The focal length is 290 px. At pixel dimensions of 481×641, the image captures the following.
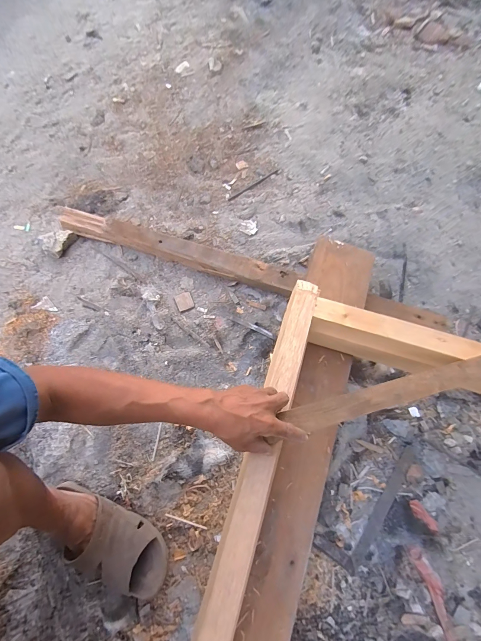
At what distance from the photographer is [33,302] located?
0.701m

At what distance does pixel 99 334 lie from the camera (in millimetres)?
700

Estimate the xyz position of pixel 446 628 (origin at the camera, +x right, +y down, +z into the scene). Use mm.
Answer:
(395, 596, 500)

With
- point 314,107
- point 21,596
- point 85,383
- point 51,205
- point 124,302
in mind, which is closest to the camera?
point 85,383

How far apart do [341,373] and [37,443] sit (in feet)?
2.197

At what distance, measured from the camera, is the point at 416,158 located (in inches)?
40.76

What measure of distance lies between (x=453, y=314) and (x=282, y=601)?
31.01 inches

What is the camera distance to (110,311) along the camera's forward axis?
2.401ft

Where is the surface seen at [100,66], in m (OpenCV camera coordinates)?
(-0.455, -0.785, 1.043)

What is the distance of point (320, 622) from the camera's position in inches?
19.41

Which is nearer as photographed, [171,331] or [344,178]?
[171,331]

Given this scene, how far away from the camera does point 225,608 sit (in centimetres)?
35.4

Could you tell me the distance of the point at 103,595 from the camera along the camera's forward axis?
466mm

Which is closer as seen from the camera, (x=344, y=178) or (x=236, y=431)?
(x=236, y=431)

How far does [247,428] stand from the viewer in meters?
0.394

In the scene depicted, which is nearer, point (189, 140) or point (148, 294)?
point (148, 294)

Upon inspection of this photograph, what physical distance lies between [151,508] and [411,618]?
55.1 cm

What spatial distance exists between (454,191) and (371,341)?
0.699 m

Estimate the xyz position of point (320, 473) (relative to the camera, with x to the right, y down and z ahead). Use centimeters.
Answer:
(15.1, 30.4, 53.6)

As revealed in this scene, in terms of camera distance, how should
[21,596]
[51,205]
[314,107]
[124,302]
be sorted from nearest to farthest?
[21,596] → [124,302] → [51,205] → [314,107]

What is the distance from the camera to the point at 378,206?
0.948m

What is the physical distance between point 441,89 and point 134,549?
1.652 meters

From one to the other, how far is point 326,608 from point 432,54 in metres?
1.789
